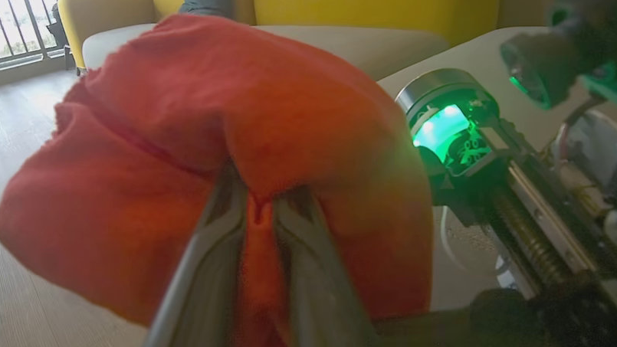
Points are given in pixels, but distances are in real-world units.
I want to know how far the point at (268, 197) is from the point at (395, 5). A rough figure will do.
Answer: 1347 mm
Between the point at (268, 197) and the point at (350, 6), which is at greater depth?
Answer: the point at (350, 6)
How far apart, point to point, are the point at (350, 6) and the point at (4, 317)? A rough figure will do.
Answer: 1390 mm
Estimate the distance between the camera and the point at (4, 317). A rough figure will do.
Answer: 784 mm
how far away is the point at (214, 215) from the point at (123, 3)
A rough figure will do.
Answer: 2713 mm
